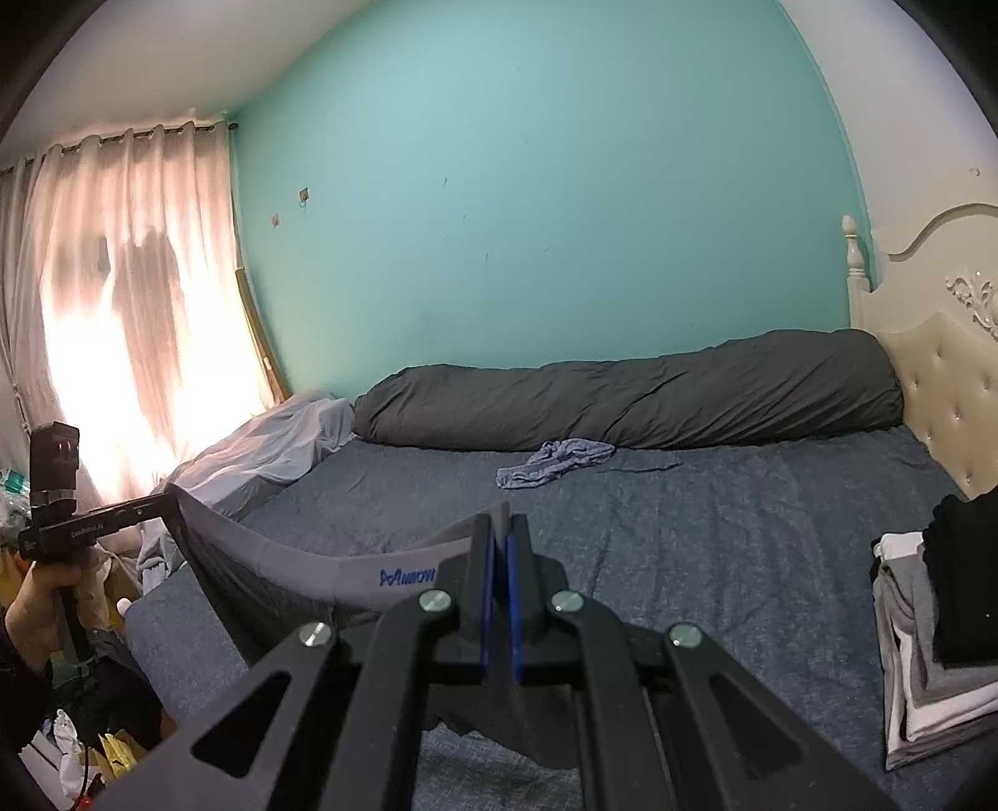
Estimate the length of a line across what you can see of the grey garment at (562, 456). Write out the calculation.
Real size ~ 29.8 cm
Edges: (496, 481), (600, 442)
Size in the image = sqrt((600 - 496)**2 + (481 - 442)**2) = 111 px
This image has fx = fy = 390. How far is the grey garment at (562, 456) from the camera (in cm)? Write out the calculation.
Distance from the camera = focal length * real size / size in the image = 390 * 29.8 / 111 = 104.7 cm
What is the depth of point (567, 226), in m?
1.148
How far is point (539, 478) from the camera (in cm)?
95.8
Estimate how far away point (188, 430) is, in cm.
150.9
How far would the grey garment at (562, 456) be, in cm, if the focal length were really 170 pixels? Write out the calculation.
Distance from the camera = focal length * real size / size in the image = 170 * 29.8 / 111 = 45.6 cm
